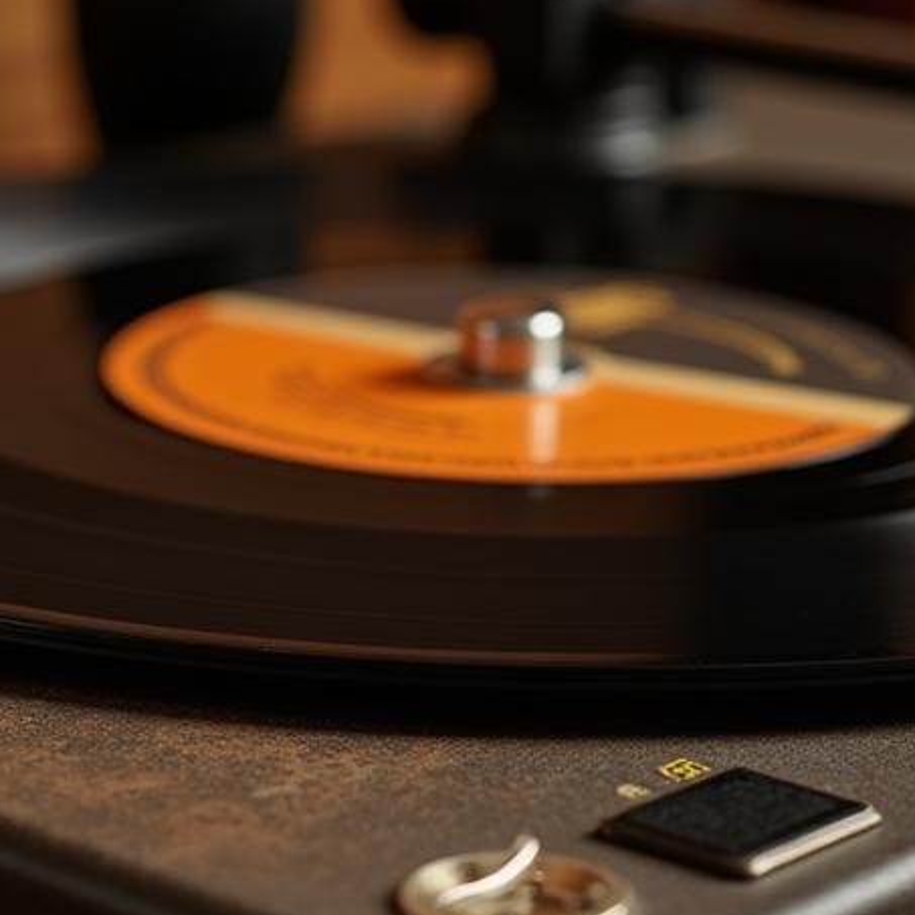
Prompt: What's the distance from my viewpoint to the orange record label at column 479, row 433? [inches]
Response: 26.5

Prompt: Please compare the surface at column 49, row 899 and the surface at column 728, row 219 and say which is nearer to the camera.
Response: surface at column 49, row 899

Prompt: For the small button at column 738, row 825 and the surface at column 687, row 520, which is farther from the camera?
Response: surface at column 687, row 520

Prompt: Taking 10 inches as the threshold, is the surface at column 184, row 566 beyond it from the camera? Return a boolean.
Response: true

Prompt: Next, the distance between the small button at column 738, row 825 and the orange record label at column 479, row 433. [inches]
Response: 5.8

